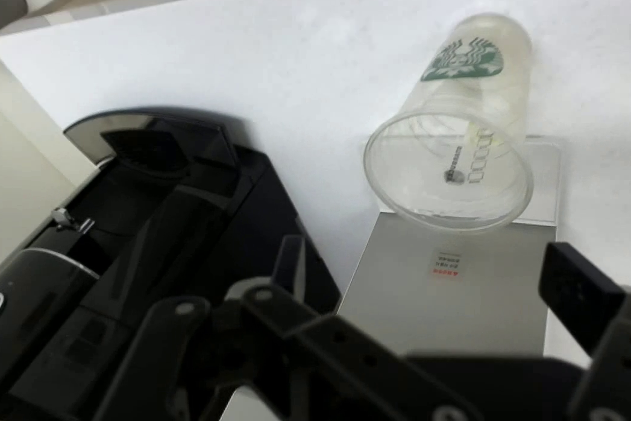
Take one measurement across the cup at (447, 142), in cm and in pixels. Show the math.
True span: about 13.9 cm
Opposite edges: (446, 40), (449, 229)
Apparent span = sqrt((449 - 446)^2 + (229 - 40)^2) = 189 px
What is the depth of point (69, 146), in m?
1.022
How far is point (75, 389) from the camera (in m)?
0.358
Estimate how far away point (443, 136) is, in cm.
40.4
